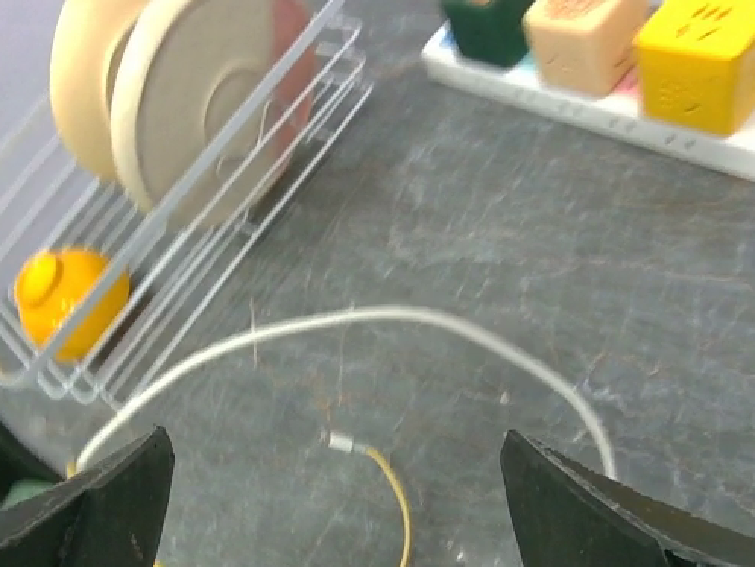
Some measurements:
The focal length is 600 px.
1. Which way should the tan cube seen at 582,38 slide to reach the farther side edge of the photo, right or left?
left
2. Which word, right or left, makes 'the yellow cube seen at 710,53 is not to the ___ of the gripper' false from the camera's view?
right
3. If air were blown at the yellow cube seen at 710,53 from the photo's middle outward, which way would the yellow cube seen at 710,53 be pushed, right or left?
right
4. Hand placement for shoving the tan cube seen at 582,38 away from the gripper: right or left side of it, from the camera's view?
left
